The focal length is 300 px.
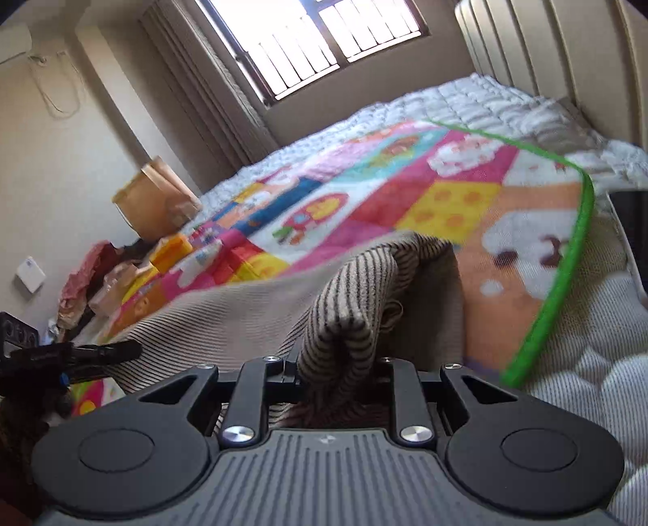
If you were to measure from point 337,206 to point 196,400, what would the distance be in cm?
39.5

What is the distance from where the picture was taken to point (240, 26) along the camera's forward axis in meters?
1.635

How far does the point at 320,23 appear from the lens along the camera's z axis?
1536 millimetres

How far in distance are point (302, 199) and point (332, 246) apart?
22.8cm

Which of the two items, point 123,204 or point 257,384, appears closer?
point 257,384

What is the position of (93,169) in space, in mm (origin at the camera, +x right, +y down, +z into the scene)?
(-1395, -623, 1315)

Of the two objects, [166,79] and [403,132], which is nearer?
[403,132]

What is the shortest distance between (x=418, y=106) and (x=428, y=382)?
0.886m

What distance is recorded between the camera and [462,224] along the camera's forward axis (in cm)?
26.2

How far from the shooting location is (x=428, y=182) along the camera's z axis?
0.349 meters

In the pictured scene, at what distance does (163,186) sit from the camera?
3.532 feet

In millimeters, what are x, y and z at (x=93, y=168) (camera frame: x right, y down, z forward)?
(-1396, -634, 1317)

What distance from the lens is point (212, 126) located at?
6.734ft

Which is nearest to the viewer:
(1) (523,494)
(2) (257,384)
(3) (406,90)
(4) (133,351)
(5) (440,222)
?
(1) (523,494)

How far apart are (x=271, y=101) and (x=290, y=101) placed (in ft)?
0.643

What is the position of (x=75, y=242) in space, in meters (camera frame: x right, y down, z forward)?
(-1.343, -0.168, 1.190)

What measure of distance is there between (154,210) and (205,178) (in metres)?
1.121

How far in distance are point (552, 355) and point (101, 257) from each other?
154.7 cm

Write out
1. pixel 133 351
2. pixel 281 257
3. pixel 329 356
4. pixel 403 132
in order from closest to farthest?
pixel 329 356, pixel 133 351, pixel 281 257, pixel 403 132

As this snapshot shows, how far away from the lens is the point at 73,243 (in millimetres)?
1177

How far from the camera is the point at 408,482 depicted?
0.042 metres

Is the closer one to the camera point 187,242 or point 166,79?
point 187,242

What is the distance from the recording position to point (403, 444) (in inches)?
2.13
